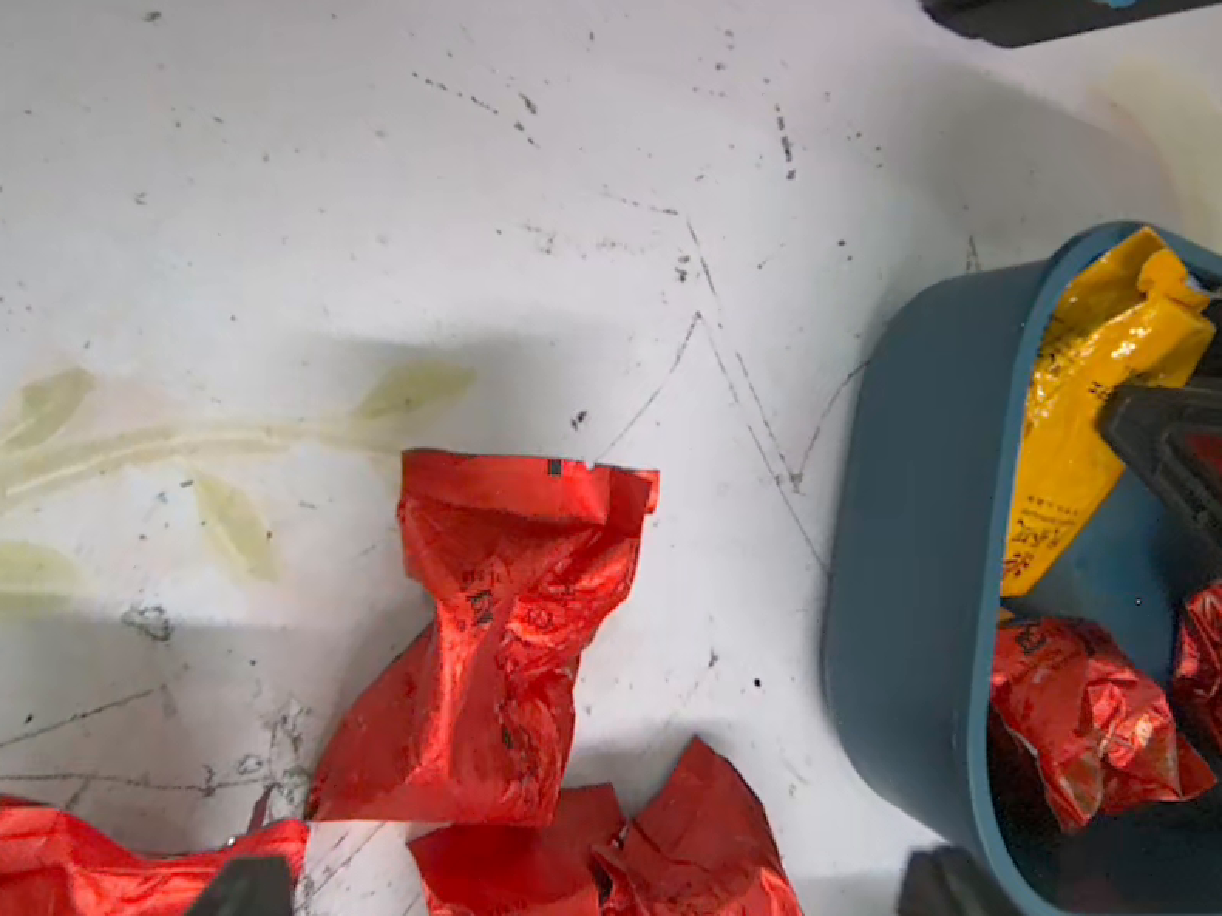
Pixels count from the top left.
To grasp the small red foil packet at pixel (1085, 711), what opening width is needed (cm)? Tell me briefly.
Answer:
Around 4.3 centimeters across.
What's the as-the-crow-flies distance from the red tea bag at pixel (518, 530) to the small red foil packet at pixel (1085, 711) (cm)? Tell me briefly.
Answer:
approx 18.6 centimeters
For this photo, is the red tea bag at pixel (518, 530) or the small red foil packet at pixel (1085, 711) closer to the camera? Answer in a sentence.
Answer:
It looks like the red tea bag is nearer.
